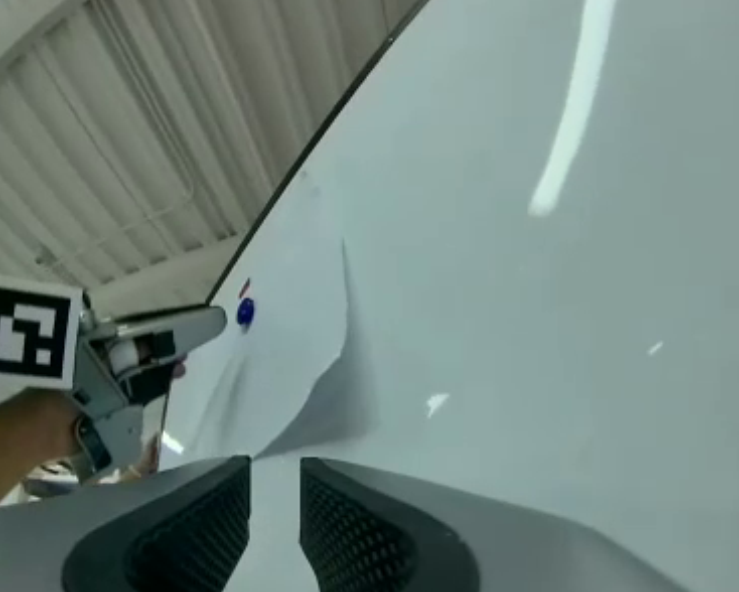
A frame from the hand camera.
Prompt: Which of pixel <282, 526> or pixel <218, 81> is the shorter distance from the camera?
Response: pixel <282, 526>

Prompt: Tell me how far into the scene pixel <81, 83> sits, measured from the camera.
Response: approx. 787 millimetres

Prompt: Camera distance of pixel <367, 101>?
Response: approx. 250 millimetres

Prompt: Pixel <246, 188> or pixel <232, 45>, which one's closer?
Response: pixel <232, 45>

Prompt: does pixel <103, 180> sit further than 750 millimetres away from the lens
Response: yes

